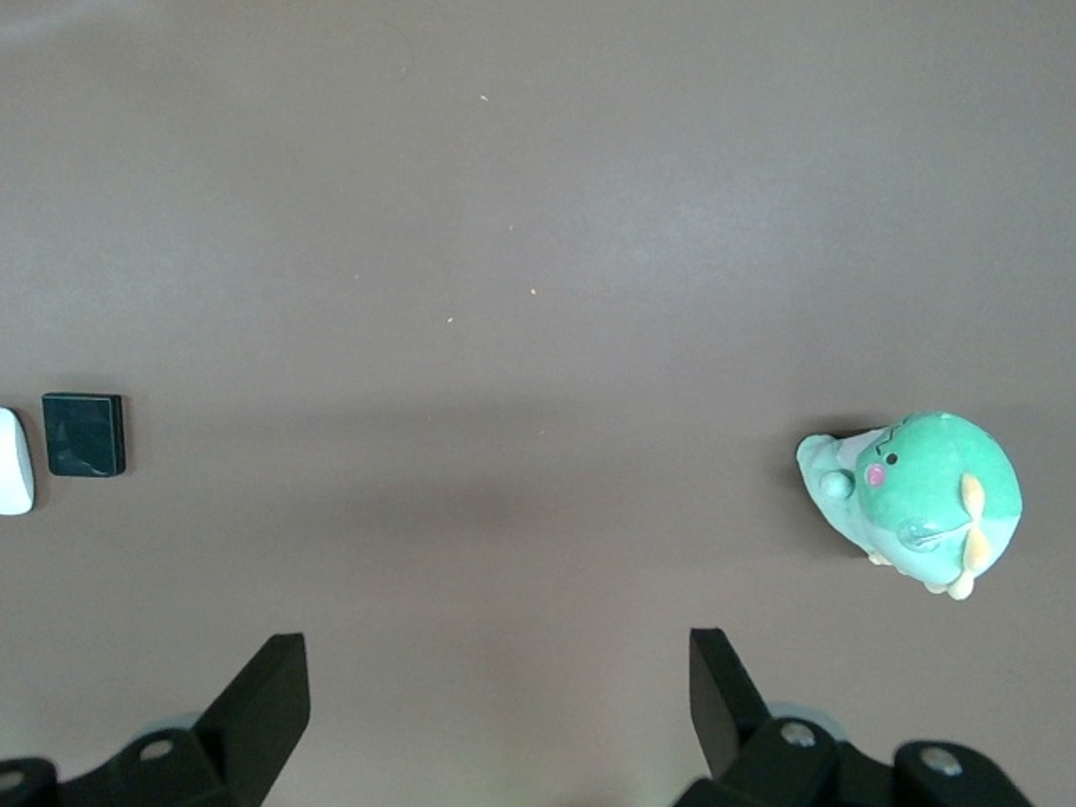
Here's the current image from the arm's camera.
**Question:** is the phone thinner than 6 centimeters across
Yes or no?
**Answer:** No.

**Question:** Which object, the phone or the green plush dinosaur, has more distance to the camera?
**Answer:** The phone.

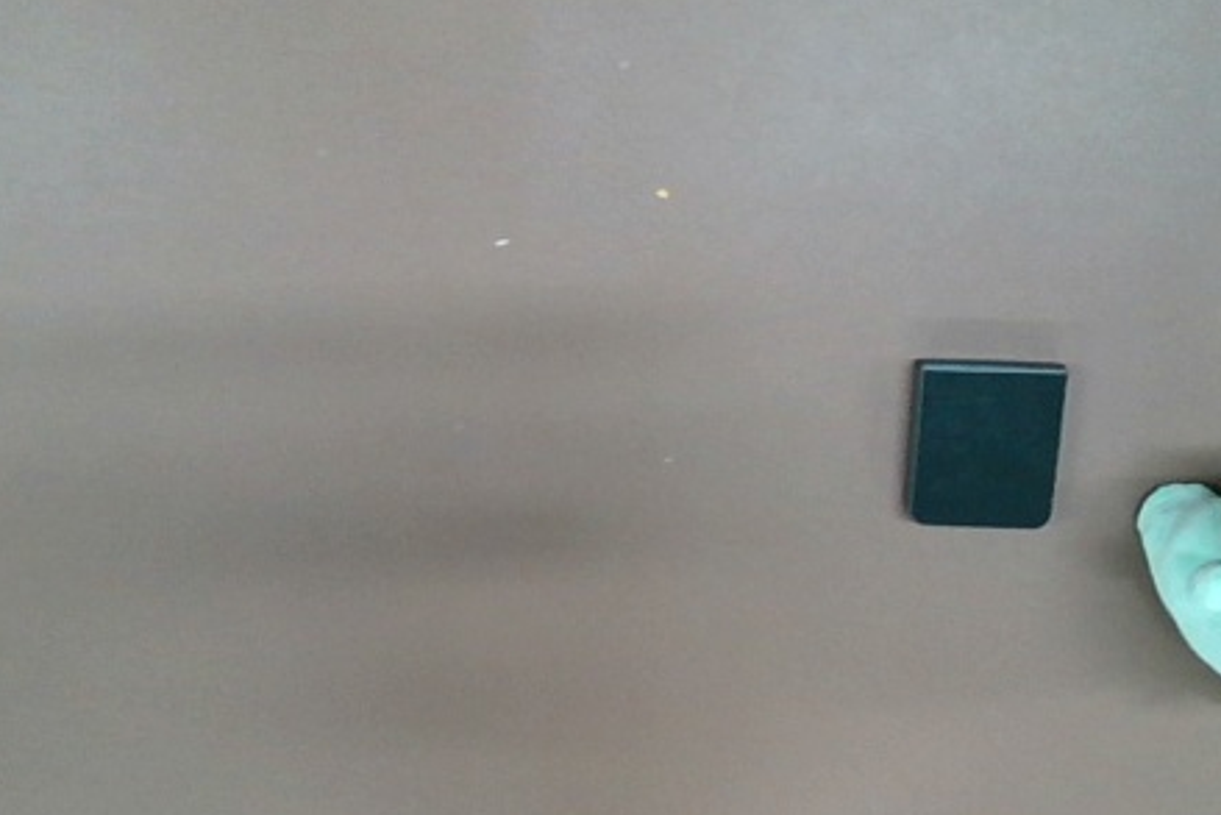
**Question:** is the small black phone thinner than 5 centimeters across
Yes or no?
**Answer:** No.

